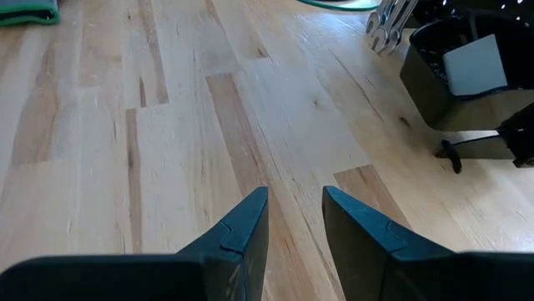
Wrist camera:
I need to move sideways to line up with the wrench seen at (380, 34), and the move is 11.6 centimeters to the right.
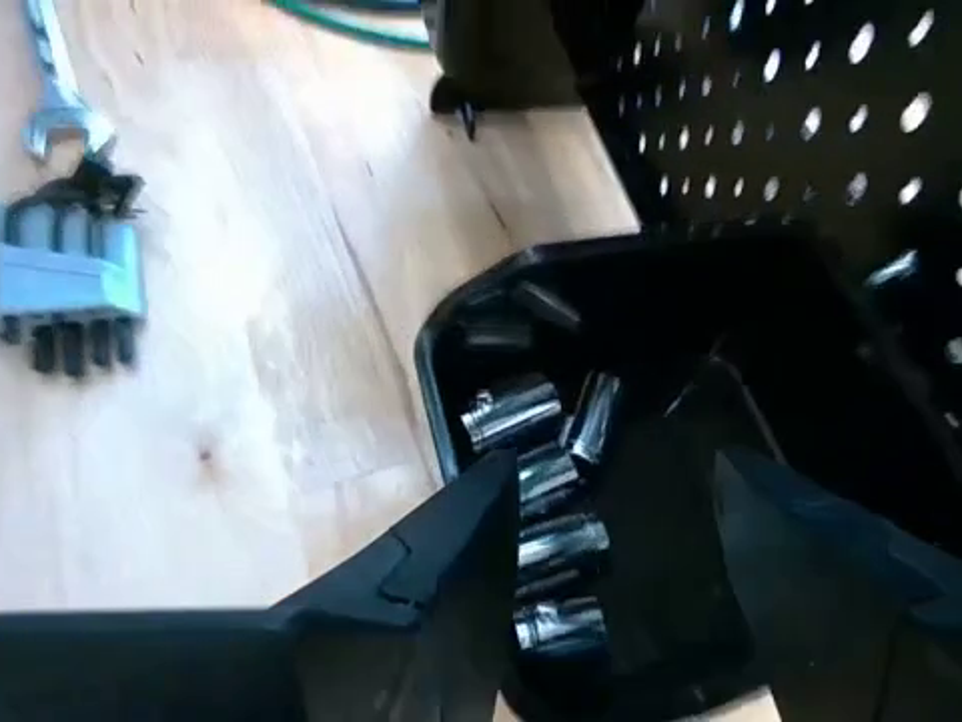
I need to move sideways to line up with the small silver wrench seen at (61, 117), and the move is 21.0 centimeters to the left.
